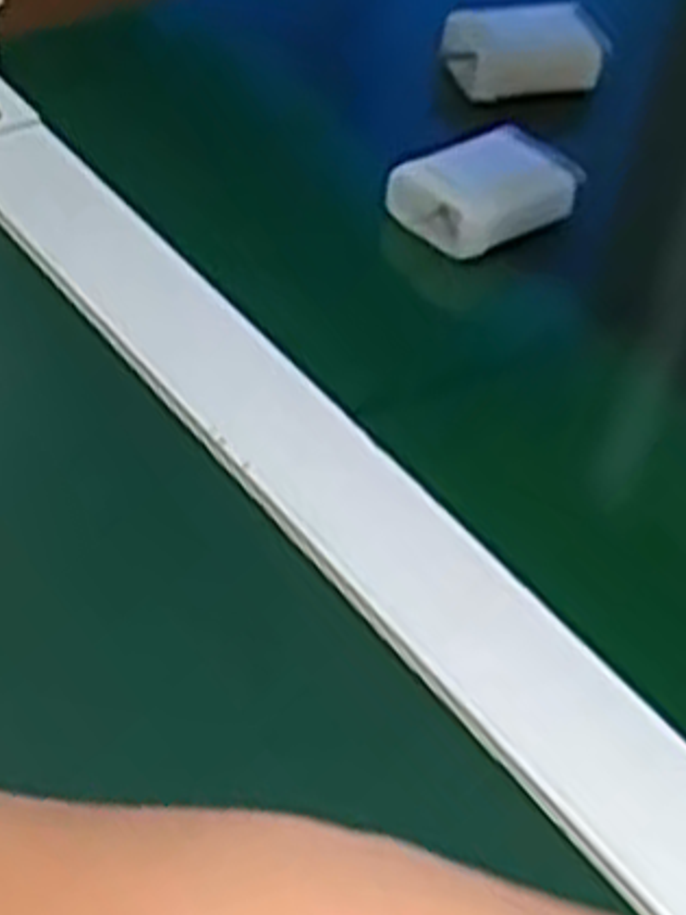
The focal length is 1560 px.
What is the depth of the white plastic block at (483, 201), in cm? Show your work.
Endpoints: (398, 225), (573, 162)
Physical span ≈ 6.2 cm
Apparent span = √((573 - 398)² + (225 - 162)²) = 186 px
Depth = focal length × physical span / apparent span = 1560 × 6.2 / 186 = 52.0 cm
